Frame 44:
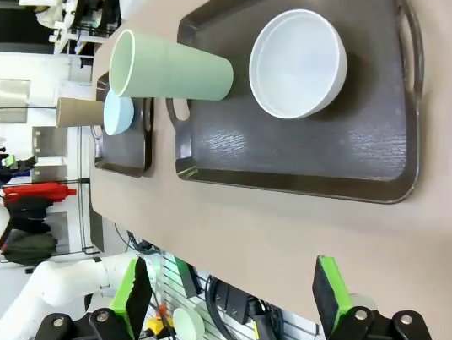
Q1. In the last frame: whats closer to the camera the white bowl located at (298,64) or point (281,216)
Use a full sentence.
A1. The nearer to the camera, of the white bowl located at (298,64) and point (281,216), is the white bowl located at (298,64).

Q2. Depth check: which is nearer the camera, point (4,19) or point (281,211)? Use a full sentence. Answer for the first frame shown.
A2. Checking point (4,19) against point (281,211), the one with less depth is point (281,211).

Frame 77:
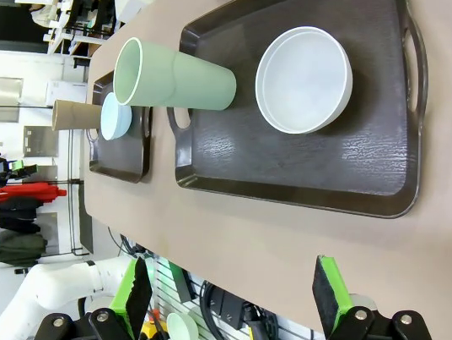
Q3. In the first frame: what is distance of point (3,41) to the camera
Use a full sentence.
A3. Looking through the camera, point (3,41) is about 294 cm away.

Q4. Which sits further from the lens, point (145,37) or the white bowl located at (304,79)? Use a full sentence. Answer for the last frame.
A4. Seen from the camera, of the white bowl located at (304,79) and point (145,37) the further one is point (145,37).

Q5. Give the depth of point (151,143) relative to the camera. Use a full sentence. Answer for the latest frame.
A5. From the lens, point (151,143) is about 64 cm away.

